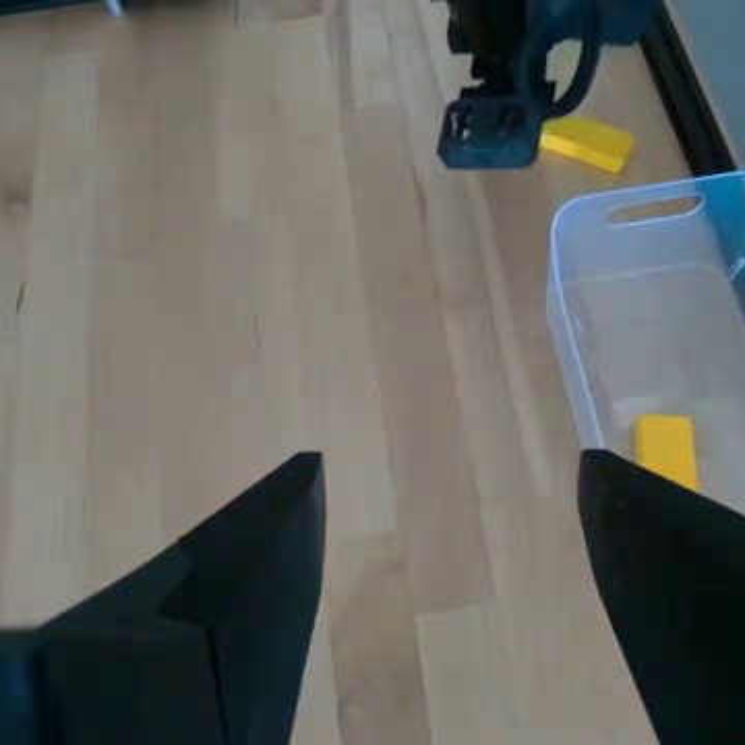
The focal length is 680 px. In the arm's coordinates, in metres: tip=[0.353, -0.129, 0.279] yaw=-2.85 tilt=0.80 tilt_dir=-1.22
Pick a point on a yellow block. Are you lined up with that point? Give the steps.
Yellow block: pixel (667, 443)
Spot straight below the gripper: (445, 631)
Error right in the picture ≈ 0.129 m
Error up in the picture ≈ 0.098 m
Picture right, in the arm's axes = (cos(yaw), sin(yaw)) = (cos(-2.85), sin(-2.85)) = (-0.958, -0.287)
Picture up, in the arm's axes = (-sin(yaw), cos(yaw)) = (0.287, -0.958)
Move = error right × picture right + error up × picture up = 0.129 × (-0.958, -0.287) + 0.098 × (0.287, -0.958) = (-0.095, -0.131) m
New position = tip + move = (0.353, -0.129) + (-0.095, -0.131) = (0.258, -0.260) m
Length of the move = √((-0.095)² + (-0.131)²) = 0.162 m
Lined up (within 0.02 m)? 0.162 ≥ 0.02, so no
